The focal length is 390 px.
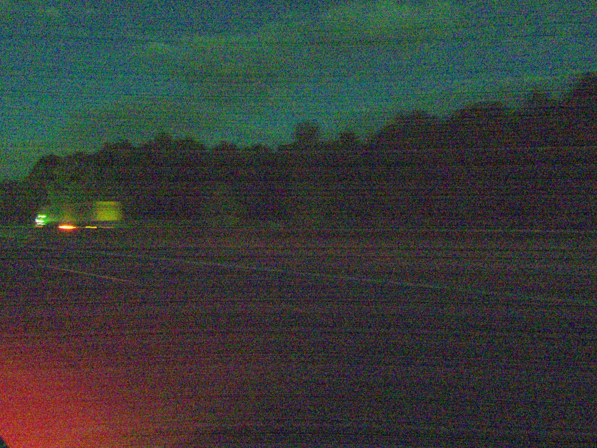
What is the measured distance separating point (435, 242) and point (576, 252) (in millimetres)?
2791

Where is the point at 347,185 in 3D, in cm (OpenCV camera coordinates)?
(779, -593, 6237)

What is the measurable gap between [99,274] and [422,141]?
174ft

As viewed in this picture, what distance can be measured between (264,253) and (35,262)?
900 cm

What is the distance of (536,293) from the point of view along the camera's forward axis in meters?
7.78

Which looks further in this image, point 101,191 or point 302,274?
point 101,191

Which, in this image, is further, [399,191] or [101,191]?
[101,191]

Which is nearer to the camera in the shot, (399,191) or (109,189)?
(399,191)

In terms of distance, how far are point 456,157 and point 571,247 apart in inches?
2214

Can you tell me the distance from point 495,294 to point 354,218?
5486 centimetres

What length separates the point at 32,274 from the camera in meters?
11.1

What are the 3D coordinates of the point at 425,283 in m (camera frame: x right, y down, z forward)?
(2.94, 1.32, 9.20)

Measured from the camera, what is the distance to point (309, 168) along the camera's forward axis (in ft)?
236

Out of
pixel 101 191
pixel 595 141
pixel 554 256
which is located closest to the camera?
pixel 554 256

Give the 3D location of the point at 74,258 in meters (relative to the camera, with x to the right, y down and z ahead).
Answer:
(-9.46, 1.42, 15.91)

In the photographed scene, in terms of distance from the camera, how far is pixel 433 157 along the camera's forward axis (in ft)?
180

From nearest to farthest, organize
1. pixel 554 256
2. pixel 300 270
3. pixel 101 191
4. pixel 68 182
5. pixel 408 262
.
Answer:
1. pixel 554 256
2. pixel 408 262
3. pixel 300 270
4. pixel 101 191
5. pixel 68 182

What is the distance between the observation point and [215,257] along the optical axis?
1460cm

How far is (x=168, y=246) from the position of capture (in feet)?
55.2

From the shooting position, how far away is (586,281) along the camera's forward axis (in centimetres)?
798

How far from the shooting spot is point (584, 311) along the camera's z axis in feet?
20.7

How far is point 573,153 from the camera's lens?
148 ft

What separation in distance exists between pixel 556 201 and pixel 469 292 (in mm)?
49600
